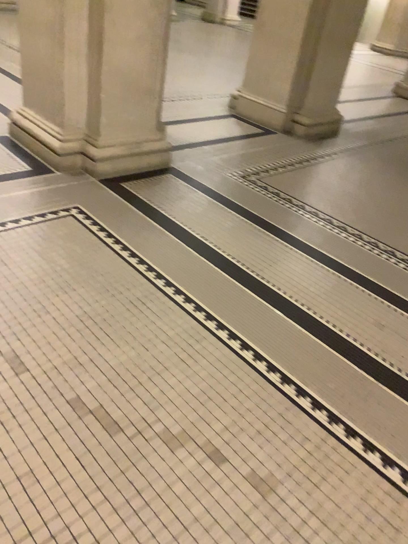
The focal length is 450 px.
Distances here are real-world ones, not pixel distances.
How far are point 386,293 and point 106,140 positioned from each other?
2176mm

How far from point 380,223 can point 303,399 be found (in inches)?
80.3

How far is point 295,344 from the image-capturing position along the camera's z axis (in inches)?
83.6

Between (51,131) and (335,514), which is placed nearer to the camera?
(335,514)

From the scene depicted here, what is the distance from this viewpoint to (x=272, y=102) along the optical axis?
4969mm

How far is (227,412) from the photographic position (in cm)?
174

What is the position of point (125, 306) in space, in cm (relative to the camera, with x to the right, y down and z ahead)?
(-37, 19, 217)

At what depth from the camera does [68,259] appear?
242cm

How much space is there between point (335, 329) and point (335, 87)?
11.7 feet

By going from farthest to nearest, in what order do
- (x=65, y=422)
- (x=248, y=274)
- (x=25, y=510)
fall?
(x=248, y=274), (x=65, y=422), (x=25, y=510)

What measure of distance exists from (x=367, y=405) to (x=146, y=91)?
263 centimetres

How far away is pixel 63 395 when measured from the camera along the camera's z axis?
1685mm

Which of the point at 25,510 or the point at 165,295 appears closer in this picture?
the point at 25,510

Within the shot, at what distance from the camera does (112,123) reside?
10.7 feet

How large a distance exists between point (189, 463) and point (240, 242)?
62.1 inches

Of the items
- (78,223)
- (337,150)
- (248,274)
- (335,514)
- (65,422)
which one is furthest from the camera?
(337,150)

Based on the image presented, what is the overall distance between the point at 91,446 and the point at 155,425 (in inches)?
9.3

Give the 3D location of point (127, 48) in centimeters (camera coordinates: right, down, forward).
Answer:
(-51, -147, 306)

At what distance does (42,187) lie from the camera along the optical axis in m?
3.08

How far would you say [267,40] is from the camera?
4.81m

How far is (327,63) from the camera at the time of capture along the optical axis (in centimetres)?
473

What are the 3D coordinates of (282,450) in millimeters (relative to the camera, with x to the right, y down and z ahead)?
(288, 670, 1641)

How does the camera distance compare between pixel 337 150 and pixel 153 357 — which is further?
pixel 337 150
